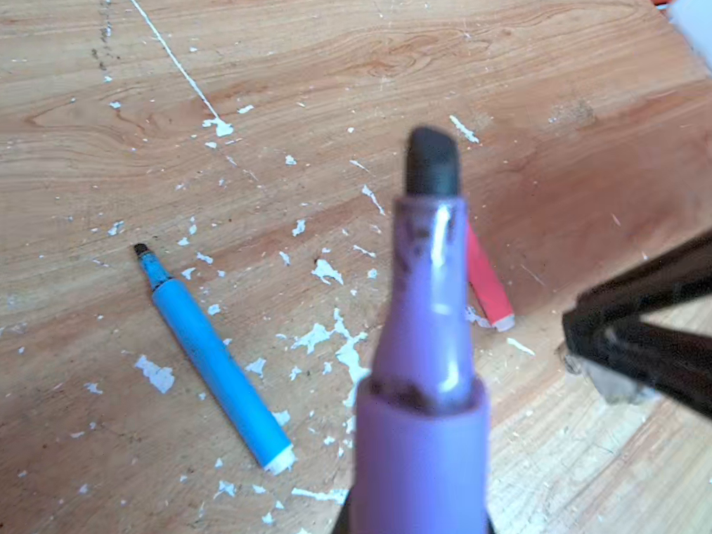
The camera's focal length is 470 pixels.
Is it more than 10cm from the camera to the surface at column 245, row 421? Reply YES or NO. YES
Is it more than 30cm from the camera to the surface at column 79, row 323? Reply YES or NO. NO
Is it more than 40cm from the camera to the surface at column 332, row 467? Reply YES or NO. NO
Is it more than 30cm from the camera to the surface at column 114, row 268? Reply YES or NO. NO
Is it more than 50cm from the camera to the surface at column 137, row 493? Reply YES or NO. NO
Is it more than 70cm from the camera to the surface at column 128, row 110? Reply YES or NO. NO
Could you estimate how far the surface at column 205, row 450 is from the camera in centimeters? The camera is separated from the surface at column 205, row 450 by 22.7cm.
